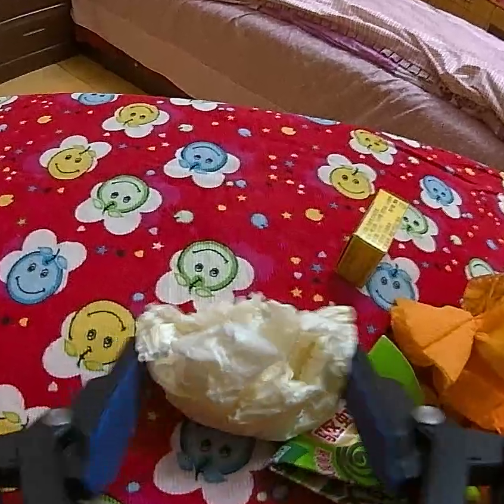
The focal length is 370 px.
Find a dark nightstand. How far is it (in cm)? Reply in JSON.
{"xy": [20, 11], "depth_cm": 105.4}
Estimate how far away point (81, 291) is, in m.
0.138
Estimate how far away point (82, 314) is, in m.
0.132
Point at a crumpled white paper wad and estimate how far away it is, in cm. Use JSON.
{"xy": [252, 369], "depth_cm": 9.5}
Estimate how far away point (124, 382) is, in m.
0.091
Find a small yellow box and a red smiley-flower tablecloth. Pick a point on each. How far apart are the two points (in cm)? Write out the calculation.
Small yellow box: pixel (375, 238), depth ~ 15.0 cm
Red smiley-flower tablecloth: pixel (62, 238), depth ~ 15.2 cm
Difference across the image ~ 13.9 cm
Depth difference = 15.2 - 15.0 = 0.2 cm
Distance = sqrt(difference across the image**2 + depth difference**2) = sqrt(13.9**2 + 0.2**2) = 13.9 cm
